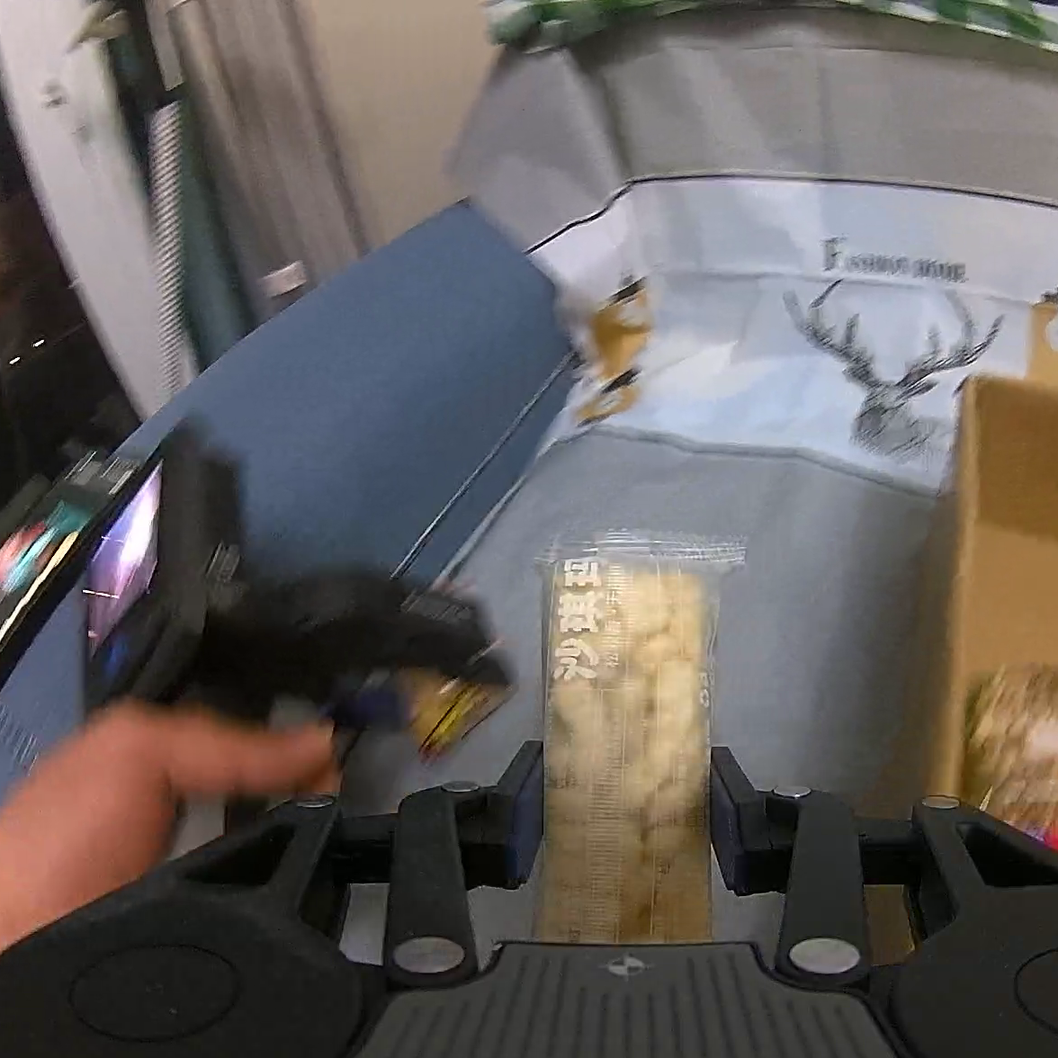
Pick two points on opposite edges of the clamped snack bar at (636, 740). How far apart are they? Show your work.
Actual span ≈ 3.5 cm
Opposite edges: (542, 737), (710, 744)
Span in the image = √((710 - 542)² + (744 - 737)²) = 168 px
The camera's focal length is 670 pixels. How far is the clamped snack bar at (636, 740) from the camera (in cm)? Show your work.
Depth = focal length × actual span / span in the image = 670 × 3.5 / 168 = 14.0 cm
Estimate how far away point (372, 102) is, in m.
0.710
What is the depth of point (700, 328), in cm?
58.2
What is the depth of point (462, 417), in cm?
44.2
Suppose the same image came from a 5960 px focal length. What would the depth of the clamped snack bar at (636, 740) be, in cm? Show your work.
Depth = focal length × actual span / span in the image = 5960 × 3.5 / 168 = 124.2 cm
